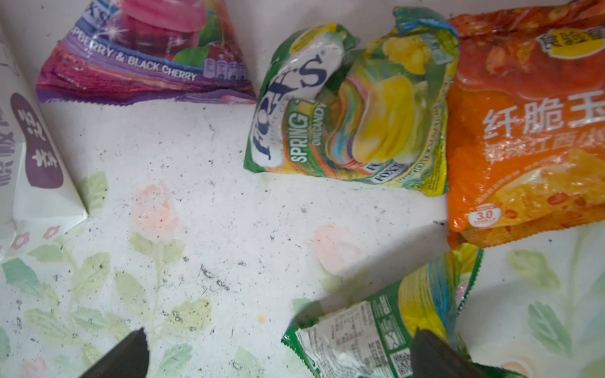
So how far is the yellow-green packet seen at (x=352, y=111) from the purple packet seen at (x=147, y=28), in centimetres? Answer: 11.9 centimeters
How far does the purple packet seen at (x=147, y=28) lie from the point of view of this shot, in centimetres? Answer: 14.2 centimeters
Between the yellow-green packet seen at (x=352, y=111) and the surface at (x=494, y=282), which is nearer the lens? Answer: The yellow-green packet seen at (x=352, y=111)
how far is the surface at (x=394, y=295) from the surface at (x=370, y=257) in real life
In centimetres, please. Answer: 3.6 centimeters
